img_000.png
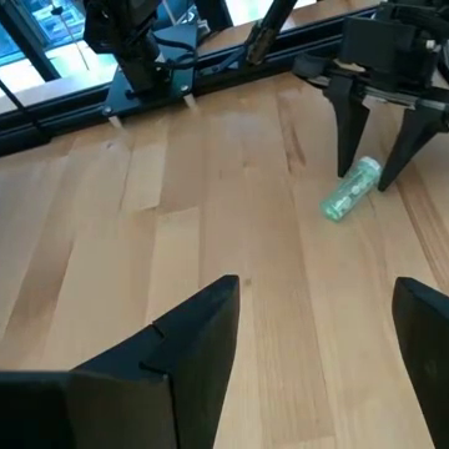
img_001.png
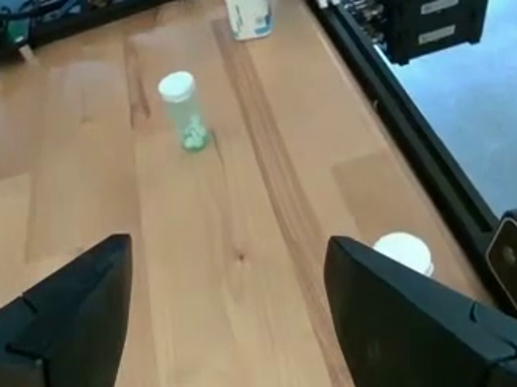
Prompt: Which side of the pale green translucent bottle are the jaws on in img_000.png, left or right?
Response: left

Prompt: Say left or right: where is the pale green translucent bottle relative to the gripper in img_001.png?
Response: left

